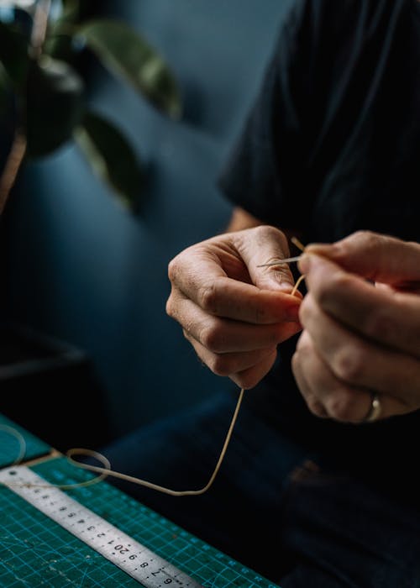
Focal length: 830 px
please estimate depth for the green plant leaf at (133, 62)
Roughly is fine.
810 mm
